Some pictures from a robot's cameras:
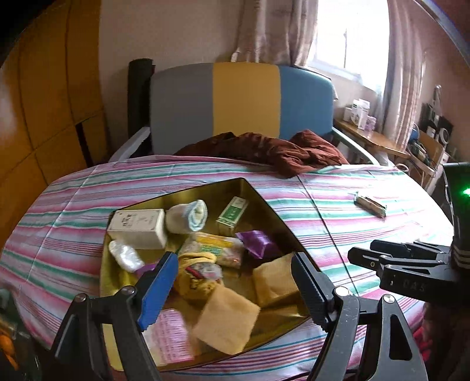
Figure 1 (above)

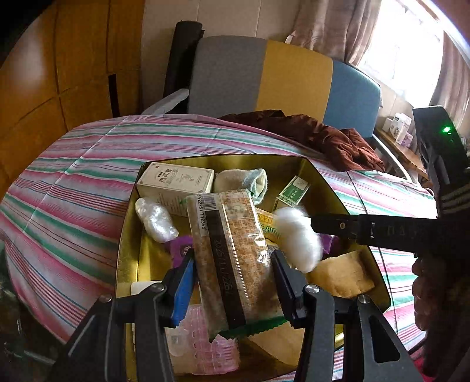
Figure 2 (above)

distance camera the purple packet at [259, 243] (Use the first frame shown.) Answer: about 250mm
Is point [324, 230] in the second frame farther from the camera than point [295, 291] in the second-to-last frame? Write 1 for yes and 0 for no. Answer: 0
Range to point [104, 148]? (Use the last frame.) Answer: about 356mm
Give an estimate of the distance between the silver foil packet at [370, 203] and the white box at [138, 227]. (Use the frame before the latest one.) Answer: about 526mm
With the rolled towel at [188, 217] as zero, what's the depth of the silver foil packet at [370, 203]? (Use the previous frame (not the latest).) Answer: about 111mm
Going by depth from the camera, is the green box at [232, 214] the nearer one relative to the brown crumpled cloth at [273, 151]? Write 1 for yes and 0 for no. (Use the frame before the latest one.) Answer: 1
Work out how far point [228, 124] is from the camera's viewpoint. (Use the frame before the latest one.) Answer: about 926mm
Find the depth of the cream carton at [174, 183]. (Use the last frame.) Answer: about 219mm
